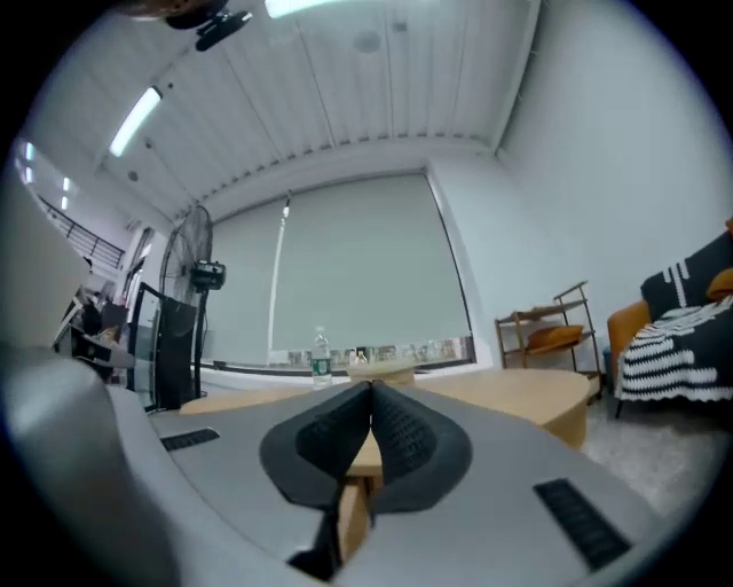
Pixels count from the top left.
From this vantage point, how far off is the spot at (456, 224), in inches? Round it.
About 58 in.
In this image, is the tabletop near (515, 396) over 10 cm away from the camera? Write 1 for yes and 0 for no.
1
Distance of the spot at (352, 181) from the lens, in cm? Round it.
About 208 cm.
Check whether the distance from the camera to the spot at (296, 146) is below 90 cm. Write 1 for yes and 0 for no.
0
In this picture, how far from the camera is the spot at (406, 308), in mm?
About 1483 mm.
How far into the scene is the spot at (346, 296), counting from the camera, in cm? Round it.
About 158 cm.
